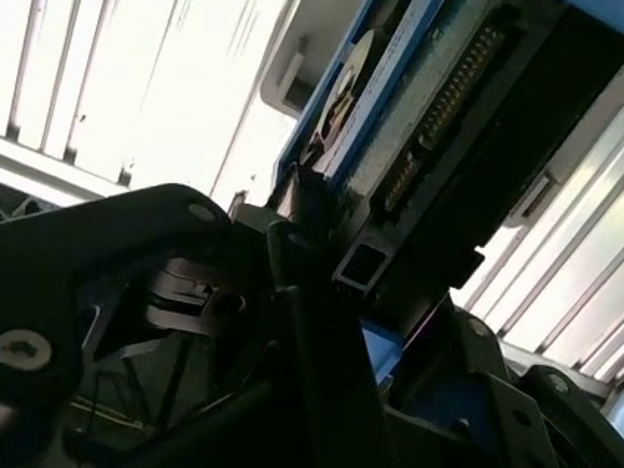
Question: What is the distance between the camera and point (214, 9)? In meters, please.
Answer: About 0.367 meters from the camera.

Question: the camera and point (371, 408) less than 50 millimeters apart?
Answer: No.

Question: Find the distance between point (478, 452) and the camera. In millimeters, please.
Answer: The camera is 88 millimeters from point (478, 452).

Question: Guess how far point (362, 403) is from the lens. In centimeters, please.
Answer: Somewhere near 7.9 centimeters.

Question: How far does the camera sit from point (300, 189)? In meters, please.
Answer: 0.141 meters from the camera.

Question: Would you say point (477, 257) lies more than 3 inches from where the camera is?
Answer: Yes.

